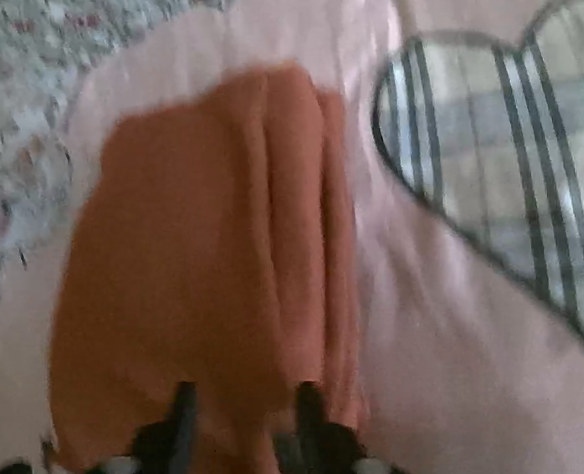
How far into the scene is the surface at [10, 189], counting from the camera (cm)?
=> 51.5 centimetres, roughly.
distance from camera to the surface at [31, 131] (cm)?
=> Close to 51.0 centimetres.
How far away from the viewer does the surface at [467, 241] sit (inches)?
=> About 7.1 inches.
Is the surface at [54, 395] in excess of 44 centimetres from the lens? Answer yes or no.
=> No.
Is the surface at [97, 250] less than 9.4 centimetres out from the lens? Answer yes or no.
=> No.
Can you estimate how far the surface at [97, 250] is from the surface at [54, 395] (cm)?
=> 10.0 centimetres
